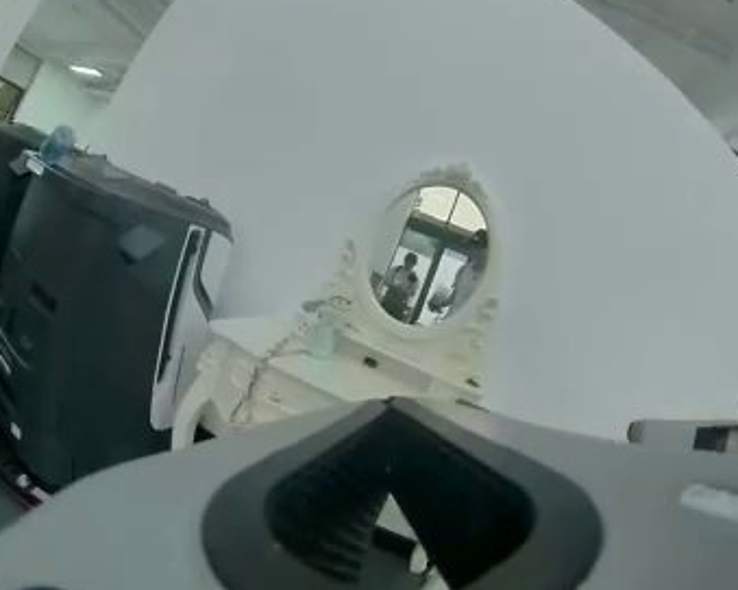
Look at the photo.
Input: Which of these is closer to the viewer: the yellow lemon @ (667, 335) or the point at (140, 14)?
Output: Can't see any yellow lemon.
